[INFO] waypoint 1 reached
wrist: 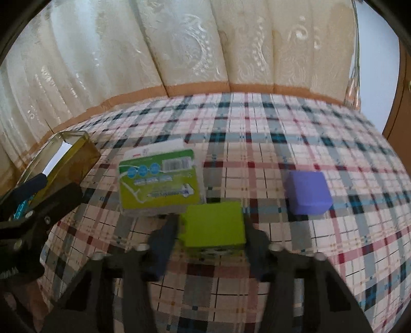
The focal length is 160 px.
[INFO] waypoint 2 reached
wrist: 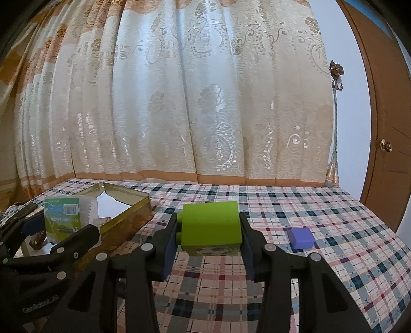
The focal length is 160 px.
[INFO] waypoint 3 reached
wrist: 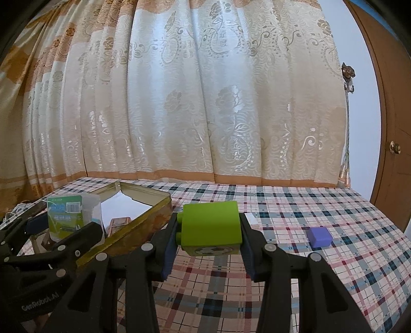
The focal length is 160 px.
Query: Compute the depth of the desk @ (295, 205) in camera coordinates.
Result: 353 millimetres
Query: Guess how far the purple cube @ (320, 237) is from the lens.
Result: 204 millimetres
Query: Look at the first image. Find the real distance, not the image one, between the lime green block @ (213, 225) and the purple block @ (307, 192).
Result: 87 millimetres
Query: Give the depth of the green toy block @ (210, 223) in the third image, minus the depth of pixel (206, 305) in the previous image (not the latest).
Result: -39 millimetres
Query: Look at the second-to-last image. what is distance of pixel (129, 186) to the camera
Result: 484 millimetres
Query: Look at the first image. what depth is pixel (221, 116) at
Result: 247 millimetres
